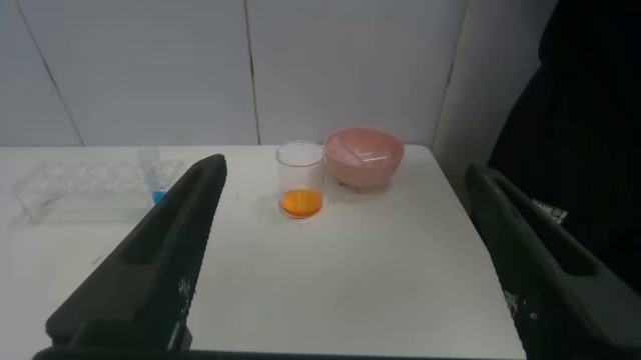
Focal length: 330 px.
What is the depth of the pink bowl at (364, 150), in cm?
61.6
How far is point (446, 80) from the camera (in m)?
0.67
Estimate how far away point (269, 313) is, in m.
0.41
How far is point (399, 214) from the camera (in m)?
0.56
